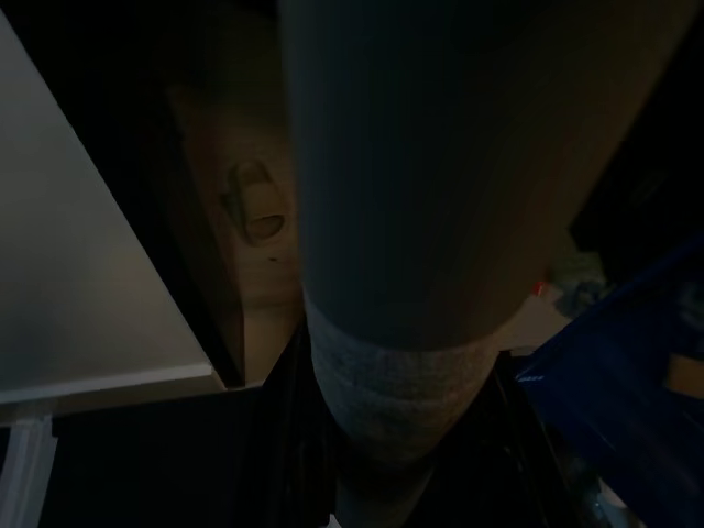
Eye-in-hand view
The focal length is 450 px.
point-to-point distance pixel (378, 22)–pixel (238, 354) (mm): 783
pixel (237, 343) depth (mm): 779
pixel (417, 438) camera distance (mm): 65
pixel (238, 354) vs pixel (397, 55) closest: pixel (397, 55)
